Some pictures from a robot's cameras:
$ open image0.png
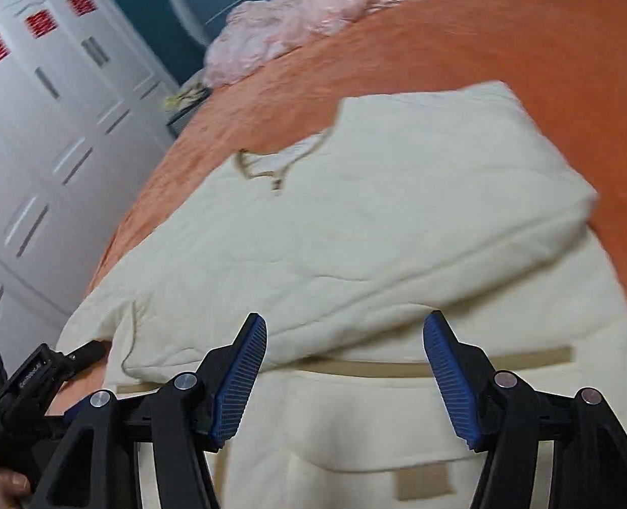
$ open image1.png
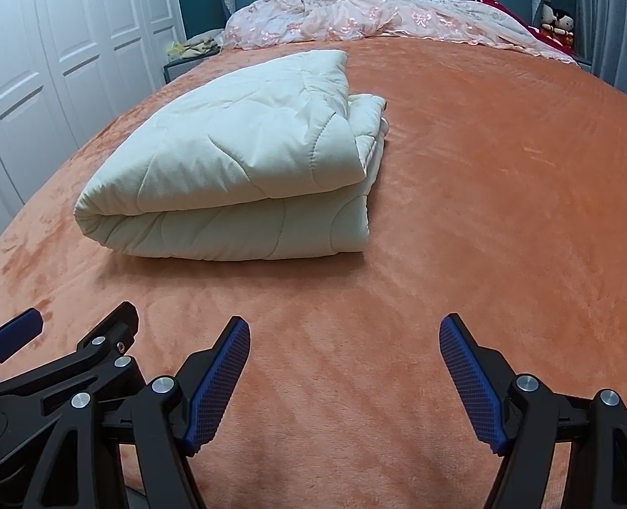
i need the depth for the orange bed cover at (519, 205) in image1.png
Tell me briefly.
Looks like 24.9 cm.
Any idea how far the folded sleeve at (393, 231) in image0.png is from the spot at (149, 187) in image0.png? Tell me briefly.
Just about 78.2 cm.
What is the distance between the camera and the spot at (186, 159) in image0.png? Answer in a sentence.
It's about 72.9 cm away.
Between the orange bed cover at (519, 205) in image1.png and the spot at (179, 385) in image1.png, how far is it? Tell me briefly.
approx 30.0 cm
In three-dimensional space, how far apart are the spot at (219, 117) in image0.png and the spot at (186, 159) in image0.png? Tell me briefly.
19.0 cm or so.
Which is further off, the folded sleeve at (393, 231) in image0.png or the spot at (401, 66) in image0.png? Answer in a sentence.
That's the spot at (401, 66) in image0.png.
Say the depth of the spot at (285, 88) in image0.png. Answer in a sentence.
It's about 67.2 cm away.
